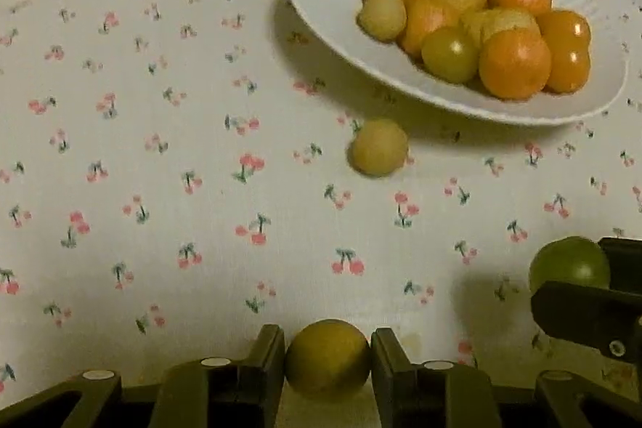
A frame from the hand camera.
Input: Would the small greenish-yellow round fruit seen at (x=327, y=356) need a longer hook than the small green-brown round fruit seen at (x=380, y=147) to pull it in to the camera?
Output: no
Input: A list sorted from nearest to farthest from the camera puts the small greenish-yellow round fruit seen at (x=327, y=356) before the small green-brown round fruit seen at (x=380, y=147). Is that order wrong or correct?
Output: correct
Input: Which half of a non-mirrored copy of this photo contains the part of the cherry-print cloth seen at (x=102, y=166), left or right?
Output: left
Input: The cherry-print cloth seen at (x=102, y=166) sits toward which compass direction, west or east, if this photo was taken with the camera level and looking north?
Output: west
